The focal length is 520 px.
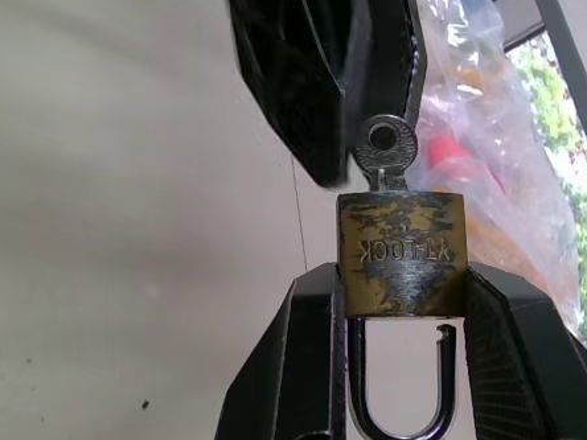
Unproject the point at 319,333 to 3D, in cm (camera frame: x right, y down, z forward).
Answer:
(0.4, 1.6, 7.1)

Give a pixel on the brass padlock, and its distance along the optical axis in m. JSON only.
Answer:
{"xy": [401, 253], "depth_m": 0.097}

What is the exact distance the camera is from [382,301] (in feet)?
0.308

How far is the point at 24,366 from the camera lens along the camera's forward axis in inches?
6.85

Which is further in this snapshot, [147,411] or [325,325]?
[147,411]

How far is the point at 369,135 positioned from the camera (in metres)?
0.109

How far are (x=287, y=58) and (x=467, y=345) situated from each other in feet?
0.205

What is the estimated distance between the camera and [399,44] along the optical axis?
112 mm

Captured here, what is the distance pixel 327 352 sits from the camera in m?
0.067

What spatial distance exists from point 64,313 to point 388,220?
142 mm

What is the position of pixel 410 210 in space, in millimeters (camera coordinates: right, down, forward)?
(23, -2, 100)

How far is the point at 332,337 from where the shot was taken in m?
0.069

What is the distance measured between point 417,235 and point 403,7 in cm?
5.2

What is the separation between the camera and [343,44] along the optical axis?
9.3 centimetres

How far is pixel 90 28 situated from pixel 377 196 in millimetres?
224

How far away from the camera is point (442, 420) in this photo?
0.103 m

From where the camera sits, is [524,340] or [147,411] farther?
[147,411]

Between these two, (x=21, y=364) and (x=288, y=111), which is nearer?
(x=288, y=111)
